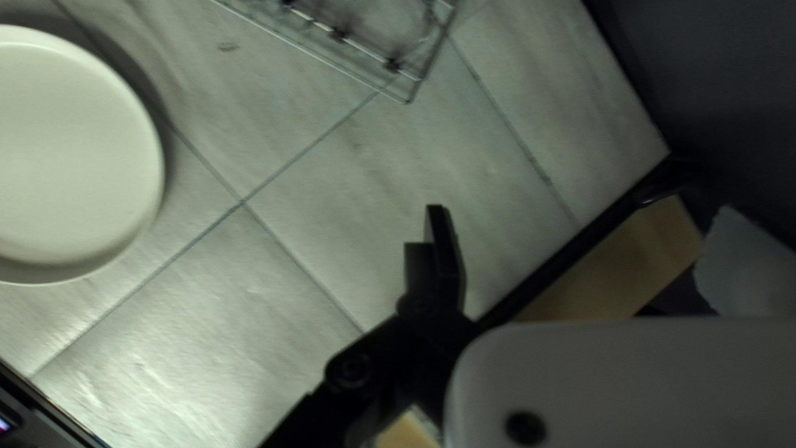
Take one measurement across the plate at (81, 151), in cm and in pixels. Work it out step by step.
Real size ≈ 23.3 cm
Edge pixels: (82, 48), (82, 277)
Size in the image = 277 − 48 = 229 px
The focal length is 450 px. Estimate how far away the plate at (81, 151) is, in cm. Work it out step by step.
Distance from the camera = focal length × real size / size in the image = 450 × 23.3 / 229 = 45.8 cm
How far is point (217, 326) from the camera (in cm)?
53.1
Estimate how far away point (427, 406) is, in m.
0.111
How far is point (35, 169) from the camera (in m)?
0.463
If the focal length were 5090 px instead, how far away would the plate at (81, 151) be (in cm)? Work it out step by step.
Distance from the camera = focal length × real size / size in the image = 5090 × 23.3 / 229 = 517.9 cm
